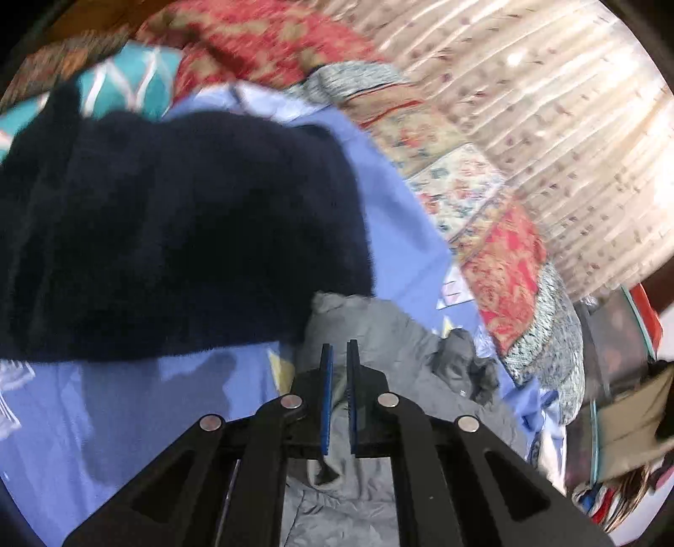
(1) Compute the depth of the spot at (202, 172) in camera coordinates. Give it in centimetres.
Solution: Roughly 18 centimetres
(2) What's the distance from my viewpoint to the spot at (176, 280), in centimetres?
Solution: Roughly 16 centimetres
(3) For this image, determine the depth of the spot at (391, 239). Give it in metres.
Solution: Roughly 0.39 metres
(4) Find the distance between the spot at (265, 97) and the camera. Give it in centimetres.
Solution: Roughly 33 centimetres
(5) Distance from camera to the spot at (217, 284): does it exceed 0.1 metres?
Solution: Yes
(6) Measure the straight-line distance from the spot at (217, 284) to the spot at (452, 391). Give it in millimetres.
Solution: Roughly 288 millimetres
